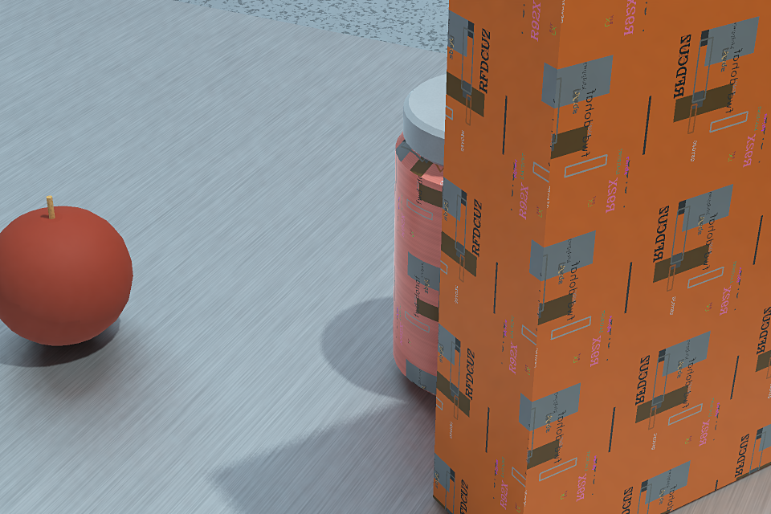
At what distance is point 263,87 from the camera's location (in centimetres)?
85.4

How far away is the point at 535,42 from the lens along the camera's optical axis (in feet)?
1.292

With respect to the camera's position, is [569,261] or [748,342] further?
[748,342]

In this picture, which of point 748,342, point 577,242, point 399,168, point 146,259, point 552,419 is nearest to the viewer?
point 577,242

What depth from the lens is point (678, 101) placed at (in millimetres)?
422

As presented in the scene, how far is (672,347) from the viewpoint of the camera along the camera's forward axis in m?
0.477

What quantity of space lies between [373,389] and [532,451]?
140mm

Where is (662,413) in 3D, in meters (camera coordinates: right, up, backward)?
(0.098, -0.055, -0.491)

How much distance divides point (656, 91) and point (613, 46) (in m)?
0.027

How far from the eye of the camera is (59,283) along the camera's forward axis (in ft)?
1.902

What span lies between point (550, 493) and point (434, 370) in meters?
0.107

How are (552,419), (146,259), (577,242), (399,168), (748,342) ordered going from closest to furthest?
(577,242)
(552,419)
(748,342)
(399,168)
(146,259)

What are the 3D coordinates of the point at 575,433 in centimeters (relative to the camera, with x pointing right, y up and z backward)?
(6.4, -6.0, -46.9)

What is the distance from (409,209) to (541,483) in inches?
5.06

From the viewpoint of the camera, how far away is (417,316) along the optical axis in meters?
0.564

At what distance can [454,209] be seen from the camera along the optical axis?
17.98 inches

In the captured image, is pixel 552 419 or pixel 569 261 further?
pixel 552 419

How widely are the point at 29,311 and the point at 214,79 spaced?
315 mm

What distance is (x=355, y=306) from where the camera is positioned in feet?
2.113

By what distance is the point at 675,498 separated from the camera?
0.521 metres

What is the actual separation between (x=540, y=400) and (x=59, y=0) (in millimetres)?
642

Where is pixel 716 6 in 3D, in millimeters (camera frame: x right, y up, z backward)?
(99, 75, -412)

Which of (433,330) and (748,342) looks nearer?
(748,342)
